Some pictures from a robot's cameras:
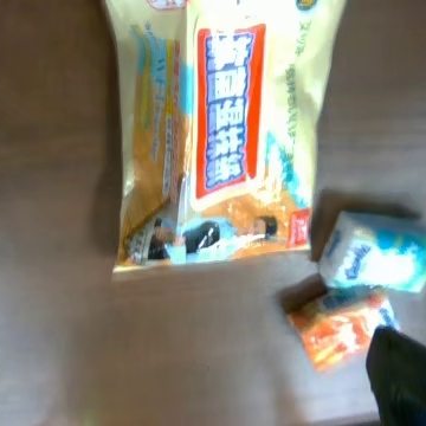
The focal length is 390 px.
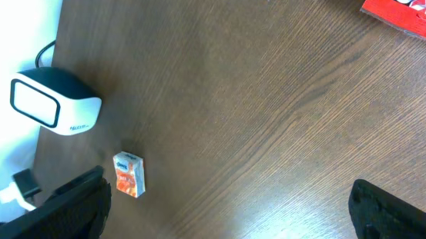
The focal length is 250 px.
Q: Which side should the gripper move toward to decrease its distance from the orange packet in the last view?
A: Left
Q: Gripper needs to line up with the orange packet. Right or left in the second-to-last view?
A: Right
